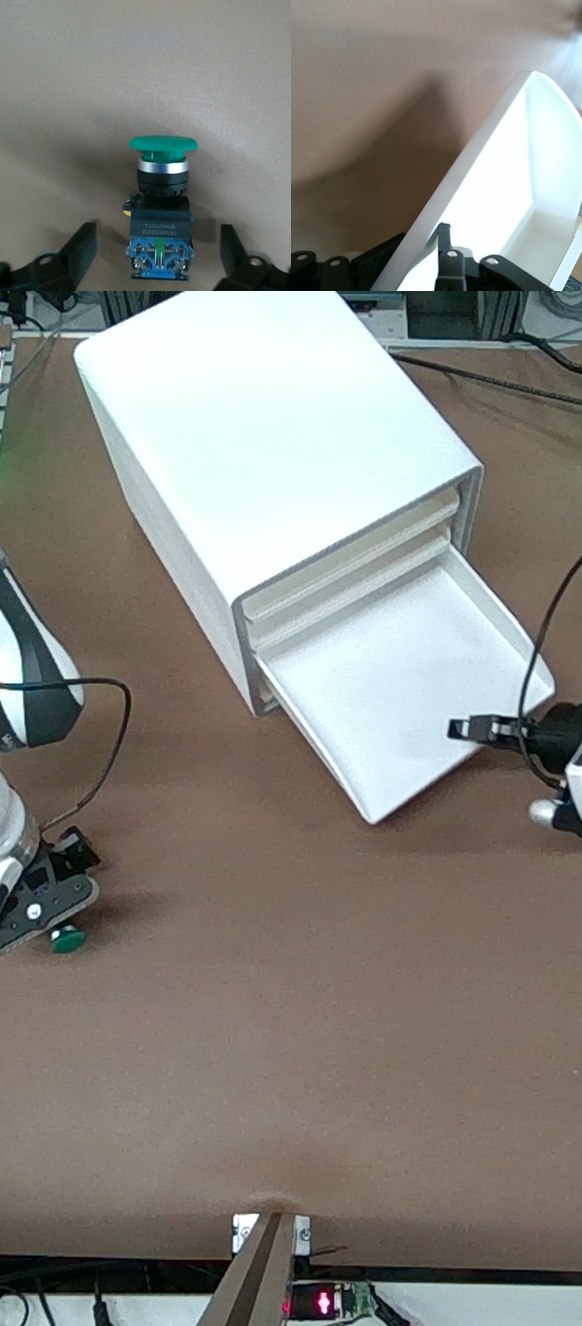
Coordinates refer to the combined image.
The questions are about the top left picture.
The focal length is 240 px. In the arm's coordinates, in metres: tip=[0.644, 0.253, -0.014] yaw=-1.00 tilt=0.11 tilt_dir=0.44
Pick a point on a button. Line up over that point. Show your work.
Button: at (160, 206)
Spot straight below the gripper: (160, 231)
Error right in the picture: about 0.002 m
Error up in the picture: about 0.027 m
Picture right, in the arm's axes = (cos(yaw), sin(yaw)) = (cos(-1.00), sin(-1.00)) = (0.540, -0.841)
Picture up, in the arm's axes = (-sin(yaw), cos(yaw)) = (0.841, 0.540)
Move = error right * picture right + error up * picture up = 0.002 * (0.540, -0.841) + 0.027 * (0.841, 0.540) = (0.024, 0.013) m
Target = tip + move = (0.644, 0.253) + (0.024, 0.013) = (0.668, 0.266) m
Distance to move = sqrt(0.024^2 + 0.013^2) = 0.027 m
Lined up before moving (within 0.02 m)? 0.027 >= 0.02, so no
